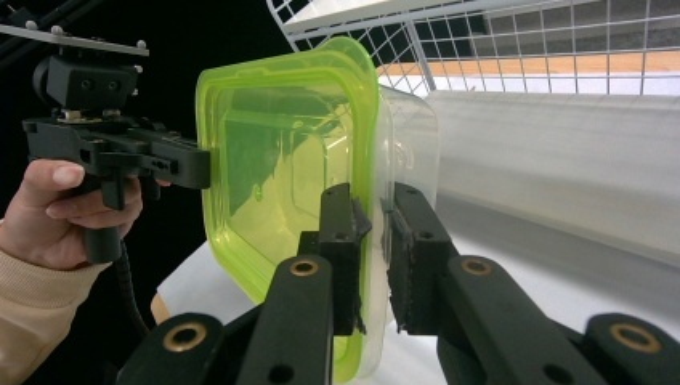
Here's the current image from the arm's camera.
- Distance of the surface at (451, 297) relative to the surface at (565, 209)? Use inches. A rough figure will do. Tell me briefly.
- About 10 inches.
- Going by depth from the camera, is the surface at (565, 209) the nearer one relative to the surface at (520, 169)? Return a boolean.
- True
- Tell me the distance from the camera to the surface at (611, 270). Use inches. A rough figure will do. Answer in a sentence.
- It's about 10 inches away.
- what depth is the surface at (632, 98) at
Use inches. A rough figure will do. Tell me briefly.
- Roughly 12 inches from the viewpoint.
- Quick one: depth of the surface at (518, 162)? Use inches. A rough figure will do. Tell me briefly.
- 13 inches or so.
